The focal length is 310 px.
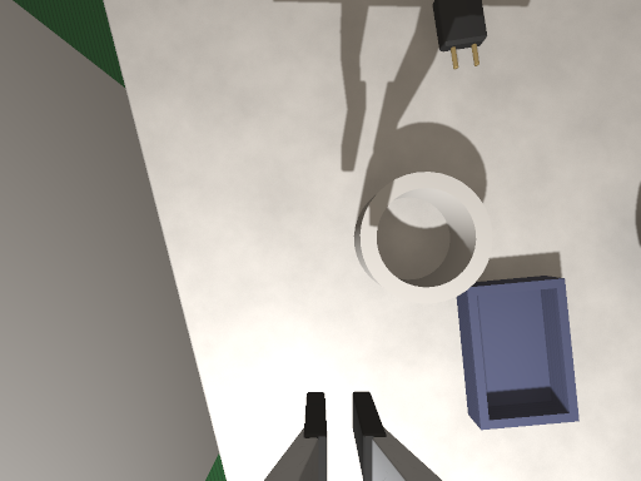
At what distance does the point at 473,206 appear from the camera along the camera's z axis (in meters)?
0.233

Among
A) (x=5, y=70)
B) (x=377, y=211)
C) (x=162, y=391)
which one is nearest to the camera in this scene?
(x=377, y=211)

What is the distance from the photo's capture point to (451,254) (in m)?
0.271

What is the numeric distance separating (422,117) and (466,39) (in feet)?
0.241

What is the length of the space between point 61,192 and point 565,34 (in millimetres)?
664

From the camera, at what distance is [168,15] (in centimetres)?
28.5

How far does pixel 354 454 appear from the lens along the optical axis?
280 mm

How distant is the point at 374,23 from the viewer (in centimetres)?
28.3

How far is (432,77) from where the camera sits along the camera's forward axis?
0.282 m

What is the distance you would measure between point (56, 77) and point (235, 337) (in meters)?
0.582

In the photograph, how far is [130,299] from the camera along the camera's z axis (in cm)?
56.4

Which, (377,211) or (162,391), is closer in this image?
(377,211)

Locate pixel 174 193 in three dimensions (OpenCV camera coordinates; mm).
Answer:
(-136, -44, 284)

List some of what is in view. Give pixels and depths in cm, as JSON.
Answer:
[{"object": "tray", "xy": [517, 352], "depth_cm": 27.7}, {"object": "plug", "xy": [460, 26], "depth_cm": 26.9}]

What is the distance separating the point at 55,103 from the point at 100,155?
0.342ft

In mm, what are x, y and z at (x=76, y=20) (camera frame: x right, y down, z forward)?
(-922, -832, 1156)

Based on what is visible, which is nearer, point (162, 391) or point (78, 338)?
point (78, 338)

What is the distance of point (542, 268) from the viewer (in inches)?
11.03
